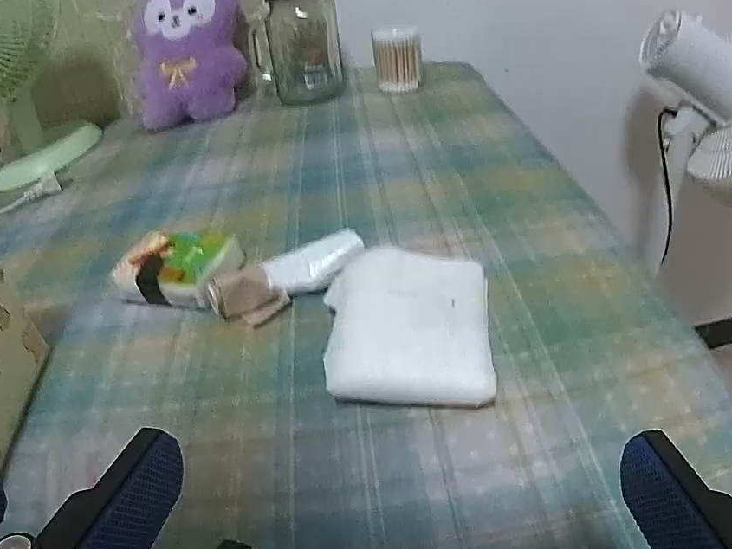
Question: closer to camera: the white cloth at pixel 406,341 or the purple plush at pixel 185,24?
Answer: the white cloth

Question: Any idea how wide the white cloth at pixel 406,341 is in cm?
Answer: 7.0 centimetres

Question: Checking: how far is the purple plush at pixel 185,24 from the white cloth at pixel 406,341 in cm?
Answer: 51.6 centimetres

